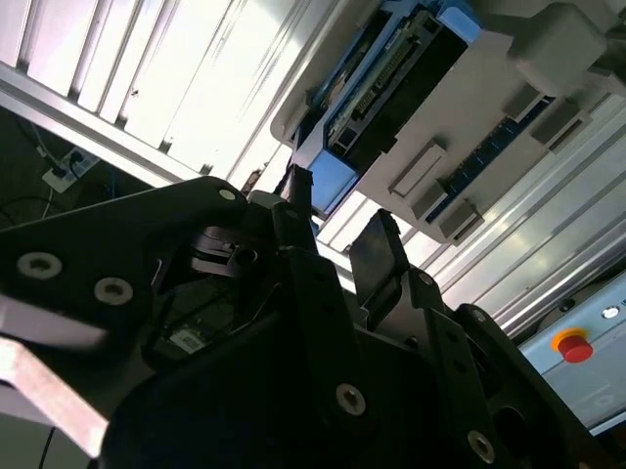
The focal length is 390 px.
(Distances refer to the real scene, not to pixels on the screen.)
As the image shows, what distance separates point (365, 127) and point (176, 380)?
0.138 m

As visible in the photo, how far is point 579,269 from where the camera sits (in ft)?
1.352

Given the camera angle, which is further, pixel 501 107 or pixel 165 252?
pixel 501 107

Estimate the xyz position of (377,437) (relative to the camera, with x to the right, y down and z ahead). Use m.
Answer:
(0.012, 0.036, 0.068)

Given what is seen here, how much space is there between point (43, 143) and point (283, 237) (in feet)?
4.488

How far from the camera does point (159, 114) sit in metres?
0.324

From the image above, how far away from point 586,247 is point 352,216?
9.77 inches

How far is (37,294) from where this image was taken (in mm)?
63

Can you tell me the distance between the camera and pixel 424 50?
0.155m

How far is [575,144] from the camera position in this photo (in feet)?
1.101

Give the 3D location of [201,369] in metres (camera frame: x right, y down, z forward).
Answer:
(-0.019, 0.024, 0.066)

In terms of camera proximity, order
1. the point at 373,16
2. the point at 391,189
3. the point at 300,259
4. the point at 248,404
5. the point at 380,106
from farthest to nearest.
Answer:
the point at 391,189 > the point at 373,16 > the point at 380,106 > the point at 300,259 > the point at 248,404

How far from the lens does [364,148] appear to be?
0.177 metres

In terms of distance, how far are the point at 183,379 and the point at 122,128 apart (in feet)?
1.060

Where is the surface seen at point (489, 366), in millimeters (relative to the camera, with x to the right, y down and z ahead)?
(49, 37, 106)

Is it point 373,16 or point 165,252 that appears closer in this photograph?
point 165,252

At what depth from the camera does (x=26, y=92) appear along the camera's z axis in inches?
12.24

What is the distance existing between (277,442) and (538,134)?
13.30 inches

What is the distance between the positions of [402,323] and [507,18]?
0.172 meters

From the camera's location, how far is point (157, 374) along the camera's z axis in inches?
2.53

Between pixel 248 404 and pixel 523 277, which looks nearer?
pixel 248 404

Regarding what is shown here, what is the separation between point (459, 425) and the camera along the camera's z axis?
7.2 centimetres

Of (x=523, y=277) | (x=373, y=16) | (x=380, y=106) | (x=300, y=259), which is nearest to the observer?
(x=300, y=259)
